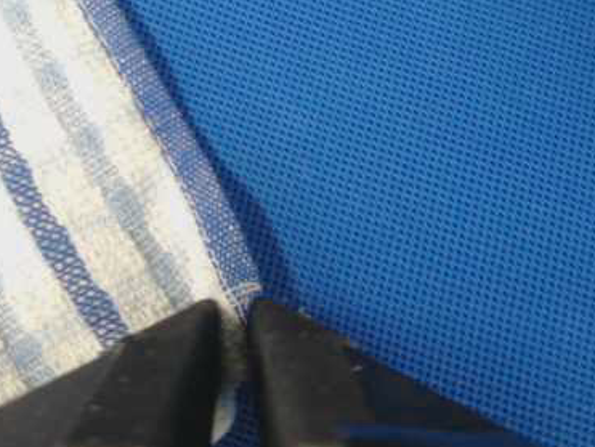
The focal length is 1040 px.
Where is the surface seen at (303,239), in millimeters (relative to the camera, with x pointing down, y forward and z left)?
(2, 160, -1)

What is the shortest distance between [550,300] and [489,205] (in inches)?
0.68

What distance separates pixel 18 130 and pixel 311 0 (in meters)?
0.052

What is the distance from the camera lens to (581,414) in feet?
0.508

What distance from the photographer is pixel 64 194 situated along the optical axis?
16.7cm

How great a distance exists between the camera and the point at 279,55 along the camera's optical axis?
0.169 metres

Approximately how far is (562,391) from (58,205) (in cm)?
8.3

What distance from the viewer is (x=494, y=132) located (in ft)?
0.549

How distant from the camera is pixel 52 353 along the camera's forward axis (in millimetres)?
162

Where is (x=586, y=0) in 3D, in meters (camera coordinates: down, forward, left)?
(-0.036, 0.176, -0.047)

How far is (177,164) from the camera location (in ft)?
0.554

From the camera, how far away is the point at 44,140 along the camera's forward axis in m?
0.169

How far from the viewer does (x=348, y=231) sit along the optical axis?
161 millimetres

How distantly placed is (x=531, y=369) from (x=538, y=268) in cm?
1.6

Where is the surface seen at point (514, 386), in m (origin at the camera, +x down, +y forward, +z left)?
(0.025, 0.158, -0.033)

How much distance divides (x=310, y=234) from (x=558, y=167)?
0.133 feet

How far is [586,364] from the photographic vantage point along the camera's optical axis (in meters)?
0.157
